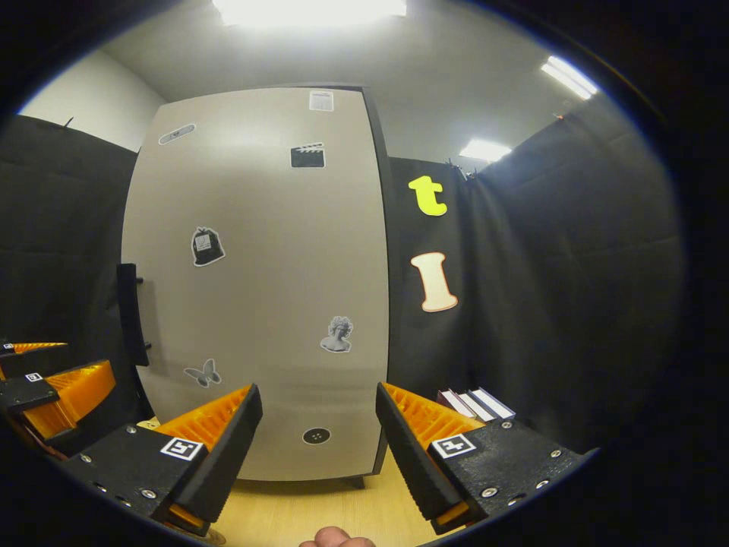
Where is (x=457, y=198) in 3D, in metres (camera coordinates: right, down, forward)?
(0.512, -0.445, 1.175)

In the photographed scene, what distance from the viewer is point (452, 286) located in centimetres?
104.2

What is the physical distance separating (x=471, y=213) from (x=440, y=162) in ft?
1.30

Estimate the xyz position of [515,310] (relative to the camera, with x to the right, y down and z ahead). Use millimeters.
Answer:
(630, 161, 847)

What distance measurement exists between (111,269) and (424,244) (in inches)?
51.29

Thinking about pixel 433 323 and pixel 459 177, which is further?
pixel 459 177

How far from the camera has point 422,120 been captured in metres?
1.35

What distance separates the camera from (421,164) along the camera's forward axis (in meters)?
1.21

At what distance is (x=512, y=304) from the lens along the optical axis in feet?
2.83

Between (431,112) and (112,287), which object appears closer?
(112,287)

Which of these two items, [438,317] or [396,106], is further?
[396,106]

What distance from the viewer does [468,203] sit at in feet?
3.79

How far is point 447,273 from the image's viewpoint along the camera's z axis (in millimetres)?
1056

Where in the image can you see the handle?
[130,314]

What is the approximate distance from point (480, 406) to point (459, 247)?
0.85 metres

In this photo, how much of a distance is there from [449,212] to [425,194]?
0.15m

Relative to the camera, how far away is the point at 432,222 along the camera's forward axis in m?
1.12

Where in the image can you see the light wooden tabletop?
[301, 513]

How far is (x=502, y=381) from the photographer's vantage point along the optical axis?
0.80 m
